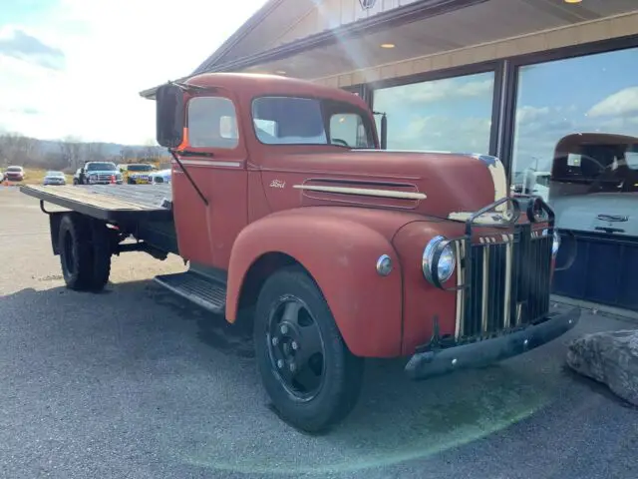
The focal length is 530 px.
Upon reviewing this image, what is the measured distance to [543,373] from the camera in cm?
391

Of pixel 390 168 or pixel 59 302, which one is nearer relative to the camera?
pixel 390 168

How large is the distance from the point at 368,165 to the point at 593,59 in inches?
158

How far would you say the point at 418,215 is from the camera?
2.97 metres

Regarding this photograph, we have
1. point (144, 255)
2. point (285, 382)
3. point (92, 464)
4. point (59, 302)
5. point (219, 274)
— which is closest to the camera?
point (92, 464)

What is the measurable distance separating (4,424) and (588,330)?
4569mm

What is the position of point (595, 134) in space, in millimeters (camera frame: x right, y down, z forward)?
(3149, -1197, 6051)

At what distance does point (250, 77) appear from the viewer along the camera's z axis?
4.14 meters

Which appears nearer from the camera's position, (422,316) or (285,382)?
(422,316)

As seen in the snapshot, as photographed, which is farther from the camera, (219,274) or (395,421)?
(219,274)

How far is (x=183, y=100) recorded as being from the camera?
4.05 m

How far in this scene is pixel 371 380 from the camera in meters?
3.74

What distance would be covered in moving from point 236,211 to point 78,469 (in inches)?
79.5

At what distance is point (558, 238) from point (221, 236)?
2441 mm

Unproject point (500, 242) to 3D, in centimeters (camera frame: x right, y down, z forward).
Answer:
(99, 2, 288)

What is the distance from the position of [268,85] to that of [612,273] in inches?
154

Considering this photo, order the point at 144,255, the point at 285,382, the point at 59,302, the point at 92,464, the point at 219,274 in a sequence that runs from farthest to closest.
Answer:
the point at 144,255
the point at 59,302
the point at 219,274
the point at 285,382
the point at 92,464

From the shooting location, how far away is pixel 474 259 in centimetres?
277

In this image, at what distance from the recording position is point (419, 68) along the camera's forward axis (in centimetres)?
770

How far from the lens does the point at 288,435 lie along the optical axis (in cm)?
295

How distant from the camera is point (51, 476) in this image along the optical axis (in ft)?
8.24

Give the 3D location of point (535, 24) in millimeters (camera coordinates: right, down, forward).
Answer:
(2388, -2366, 5855)

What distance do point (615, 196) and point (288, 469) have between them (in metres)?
4.90
